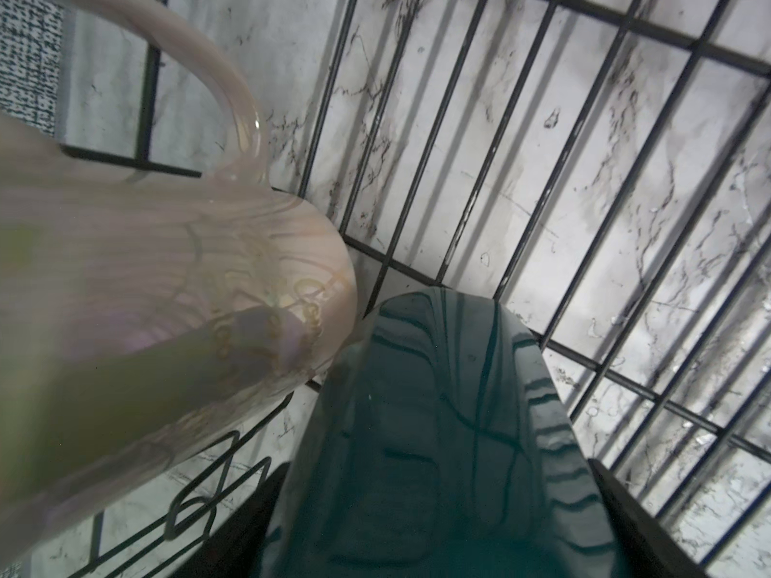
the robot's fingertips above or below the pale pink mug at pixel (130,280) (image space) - below
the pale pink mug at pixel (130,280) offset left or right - 0.06 m left
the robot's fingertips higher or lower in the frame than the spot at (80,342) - lower
